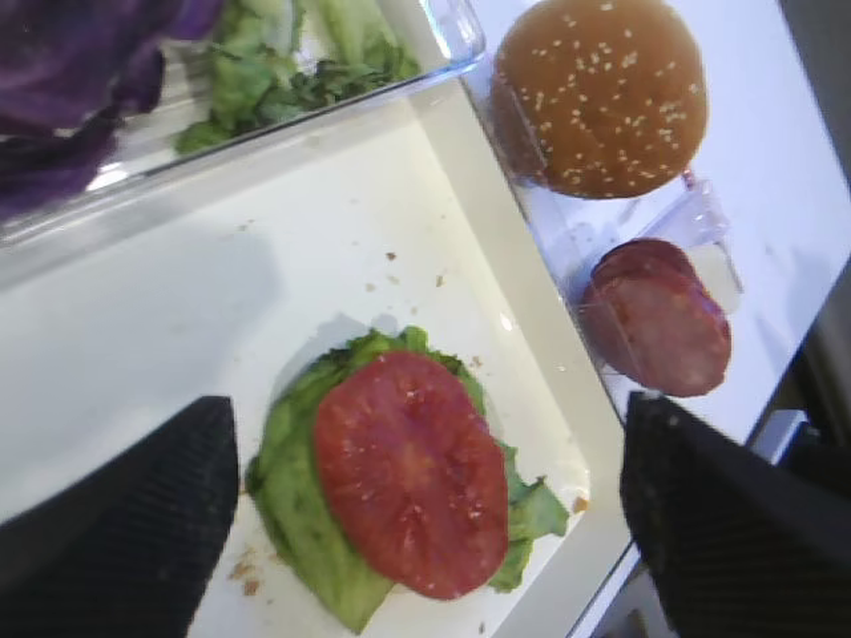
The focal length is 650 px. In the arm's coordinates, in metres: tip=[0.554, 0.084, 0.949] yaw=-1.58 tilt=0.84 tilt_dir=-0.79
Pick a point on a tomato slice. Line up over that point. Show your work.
Tomato slice: pixel (408, 459)
Going straight down, the gripper lands at: (209, 430)
Gap right in the picture ≈ 0.050 m
Gap up in the picture ≈ -0.010 m
Picture right, in the arm's axes = (cos(yaw), sin(yaw)) = (cos(-1.58), sin(-1.58)) = (-0.009, -1.000)
Picture up, in the arm's axes = (-sin(yaw), cos(yaw)) = (1.000, -0.009)
Move = gap right × picture right + gap up × picture up = 0.050 × (-0.009, -1.000) + (-0.010) × (1.000, -0.009) = (-0.010, -0.050) m
Target = tip + move = (0.554, 0.084) + (-0.010, -0.050) = (0.544, 0.034) m
Length of the move = √((-0.010)² + (-0.050)²) = 0.051 m
Already lined up (within 0.02 m)? 0.051 ≥ 0.02, so no
